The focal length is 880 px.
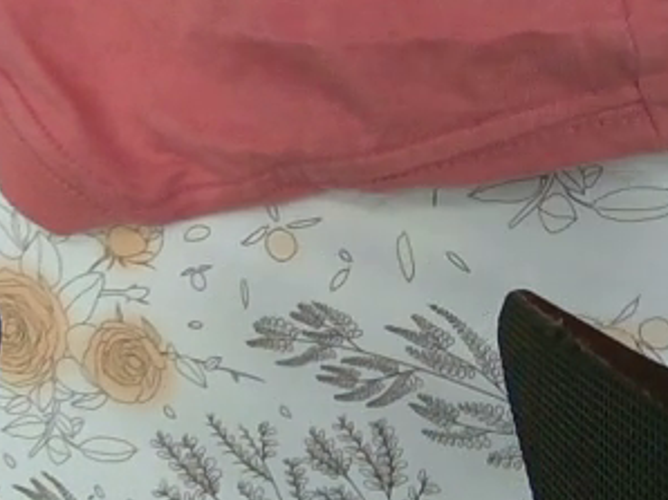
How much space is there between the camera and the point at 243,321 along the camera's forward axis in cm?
25.3

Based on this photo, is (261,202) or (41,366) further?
(41,366)

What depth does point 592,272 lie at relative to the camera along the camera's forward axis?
0.731 ft

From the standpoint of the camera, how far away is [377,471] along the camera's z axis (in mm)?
251

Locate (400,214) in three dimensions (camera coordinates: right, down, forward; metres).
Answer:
(0.017, -0.010, 0.234)

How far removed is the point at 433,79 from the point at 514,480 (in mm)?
110

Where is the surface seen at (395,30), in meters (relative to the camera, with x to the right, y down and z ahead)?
(0.014, -0.049, 0.196)

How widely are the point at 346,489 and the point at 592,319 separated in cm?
8.4

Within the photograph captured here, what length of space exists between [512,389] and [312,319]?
104mm

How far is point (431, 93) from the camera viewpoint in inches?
7.92

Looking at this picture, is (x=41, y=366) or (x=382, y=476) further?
(x=41, y=366)

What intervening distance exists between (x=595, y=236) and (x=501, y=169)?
32 mm

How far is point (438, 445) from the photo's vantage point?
24.4cm

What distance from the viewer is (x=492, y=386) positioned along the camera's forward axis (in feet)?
0.776

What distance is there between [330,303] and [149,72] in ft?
0.269

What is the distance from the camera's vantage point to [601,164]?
0.713ft

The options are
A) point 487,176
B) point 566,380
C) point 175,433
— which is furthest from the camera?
point 175,433

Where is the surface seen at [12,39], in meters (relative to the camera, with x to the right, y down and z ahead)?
(-0.095, -0.062, 0.250)

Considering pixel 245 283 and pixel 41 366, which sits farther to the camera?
pixel 41 366

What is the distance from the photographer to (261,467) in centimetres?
26.1

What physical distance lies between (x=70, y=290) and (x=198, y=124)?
0.070 m

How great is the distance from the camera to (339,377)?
9.77 inches

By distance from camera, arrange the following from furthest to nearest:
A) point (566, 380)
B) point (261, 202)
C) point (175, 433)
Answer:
point (175, 433) → point (261, 202) → point (566, 380)
